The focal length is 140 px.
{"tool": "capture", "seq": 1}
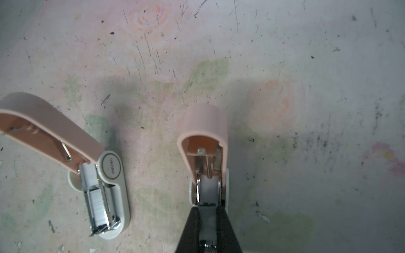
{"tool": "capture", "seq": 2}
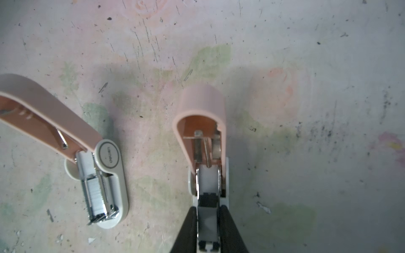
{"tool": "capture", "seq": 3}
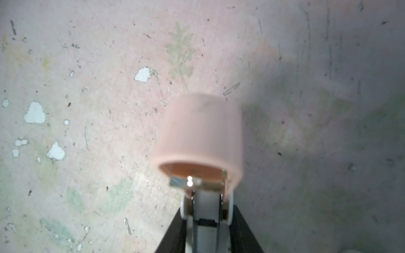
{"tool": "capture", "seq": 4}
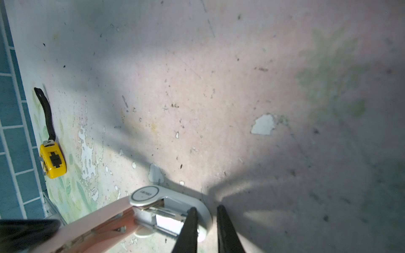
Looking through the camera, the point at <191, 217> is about 8.2 centimeters away.
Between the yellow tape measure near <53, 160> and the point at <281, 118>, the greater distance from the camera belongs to the yellow tape measure near <53, 160>.
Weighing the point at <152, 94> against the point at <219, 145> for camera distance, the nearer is the point at <219, 145>.
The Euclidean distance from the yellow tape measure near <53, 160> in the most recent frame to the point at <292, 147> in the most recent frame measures 36.8 centimeters.
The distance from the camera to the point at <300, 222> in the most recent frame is 7.2 centimeters.
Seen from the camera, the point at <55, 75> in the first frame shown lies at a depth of 15.7 centimeters.
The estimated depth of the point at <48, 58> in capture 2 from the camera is 15.3 centimeters.
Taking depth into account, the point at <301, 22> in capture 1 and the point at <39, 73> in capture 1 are 27.7 centimeters apart.
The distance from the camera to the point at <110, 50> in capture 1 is 15.2 centimeters.
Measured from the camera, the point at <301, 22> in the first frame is 13.2 centimeters away.
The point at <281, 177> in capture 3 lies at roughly 9.2 centimeters from the camera.
